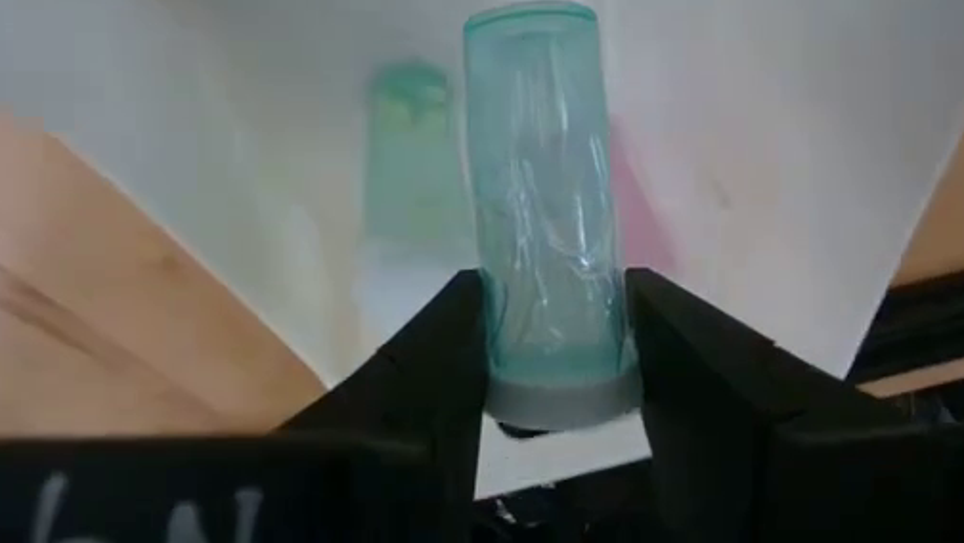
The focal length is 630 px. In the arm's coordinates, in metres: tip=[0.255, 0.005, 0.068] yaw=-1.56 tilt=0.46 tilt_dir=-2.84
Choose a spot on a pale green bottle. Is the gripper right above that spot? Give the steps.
Pale green bottle: at (408, 144)
Going straight down, the gripper lands at: (500, 53)
Offset right in the image ≈ -0.027 m
Offset up in the image ≈ -0.028 m
Image right, in the arm's axes = (cos(yaw), sin(yaw)) = (cos(-1.56), sin(-1.56)) = (0.011, -1.000)
Image up, in the arm's axes = (-sin(yaw), cos(yaw)) = (1.000, 0.011)
Move = offset right × image right + offset up × image up = -0.027 × (0.011, -1.000) + (-0.028) × (1.000, 0.011) = (-0.028, 0.027) m
Target = tip + move = (0.255, 0.005) + (-0.028, 0.027) = (0.227, 0.032) m
Length of the move = √((-0.028)² + 0.027²) = 0.039 m
Lined up (within 0.02 m)? 0.039 ≥ 0.02, so no
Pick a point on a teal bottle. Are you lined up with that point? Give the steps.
Teal bottle: at (547, 201)
Going straight down, the gripper lands at: (500, 53)
Offset right in the image ≈ -0.002 m
Offset up in the image ≈ 0.018 m, after correcting for the viewing angle (in raw pixels, the point is below the landing spot)
Image right, in the arm's axes = (cos(yaw), sin(yaw)) = (cos(-1.56), sin(-1.56)) = (0.011, -1.000)
Image up, in the arm's axes = (-sin(yaw), cos(yaw)) = (1.000, 0.011)
Move = offset right × image right + offset up × image up = -0.002 × (0.011, -1.000) + 0.018 × (1.000, 0.011) = (0.018, 0.002) m
Target = tip + move = (0.255, 0.005) + (0.018, 0.002) = (0.273, 0.007) m
Length of the move = √(0.018² + 0.002²) = 0.018 m
Lined up (within 0.02 m)? 0.018 < 0.02, so yes
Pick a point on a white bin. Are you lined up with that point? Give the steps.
White bin: at (810, 69)
Going straight down, the gripper lands at: (500, 53)
Offset right in the image ≈ 0.095 m
Offset up in the image ≈ -0.016 m
Image right, in the arm's axes = (cos(yaw), sin(yaw)) = (cos(-1.56), sin(-1.56)) = (0.011, -1.000)
Image up, in the arm's axes = (-sin(yaw), cos(yaw)) = (1.000, 0.011)
Move = offset right × image right + offset up × image up = 0.095 × (0.011, -1.000) + (-0.016) × (1.000, 0.011) = (-0.015, -0.095) m
Target = tip + move = (0.255, 0.005) + (-0.015, -0.095) = (0.240, -0.090) m
Length of the move = √((-0.015)² + (-0.095)²) = 0.096 m
Lined up (within 0.02 m)? 0.096 ≥ 0.02, so no
